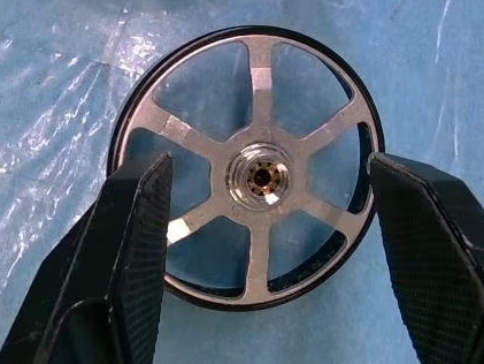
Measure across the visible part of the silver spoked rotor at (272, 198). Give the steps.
Physical size ≈ 8.1 cm
Endpoints: (194, 41), (315, 284)
Size in the image = √((315 - 194)² + (284 - 41)²) = 271 px
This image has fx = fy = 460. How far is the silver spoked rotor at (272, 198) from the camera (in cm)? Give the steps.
Distance = focal length · physical size / size in the image = 460 · 8.1 / 271 = 13.7 cm
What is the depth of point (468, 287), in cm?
6.3
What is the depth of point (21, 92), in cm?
14.6
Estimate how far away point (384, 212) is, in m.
0.095
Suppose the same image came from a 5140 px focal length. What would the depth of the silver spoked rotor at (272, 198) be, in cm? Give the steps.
Distance = focal length · physical size / size in the image = 5140 · 8.1 / 271 = 153.6 cm
